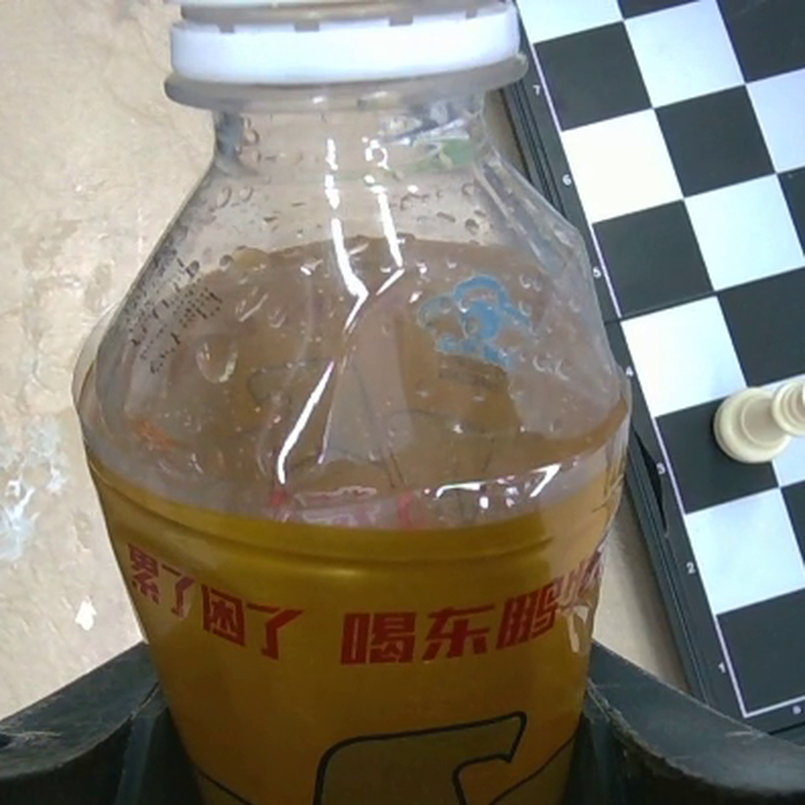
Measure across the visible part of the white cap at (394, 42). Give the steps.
Actual span: about 2.9 cm
Edge pixels: (171, 42), (519, 42)
Span in the image = 519 - 171 = 348 px
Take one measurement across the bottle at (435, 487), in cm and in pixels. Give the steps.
Actual span: about 4.9 cm
Edge pixels: (98, 487), (618, 487)
Span in the image = 618 - 98 = 520 px
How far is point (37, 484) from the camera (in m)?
0.289
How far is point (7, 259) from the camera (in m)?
0.296
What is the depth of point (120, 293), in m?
0.296
